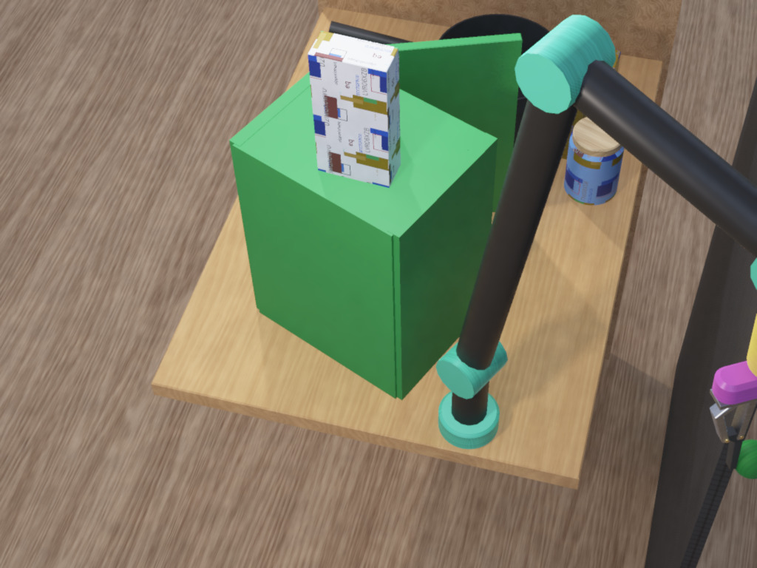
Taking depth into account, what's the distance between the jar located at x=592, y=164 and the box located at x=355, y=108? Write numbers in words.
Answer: Two feet
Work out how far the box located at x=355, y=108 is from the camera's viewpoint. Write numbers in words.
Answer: Five feet
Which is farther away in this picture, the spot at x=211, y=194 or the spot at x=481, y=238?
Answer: The spot at x=211, y=194
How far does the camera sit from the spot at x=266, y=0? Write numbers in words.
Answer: Twelve feet
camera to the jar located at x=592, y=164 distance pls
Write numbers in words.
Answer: Six feet
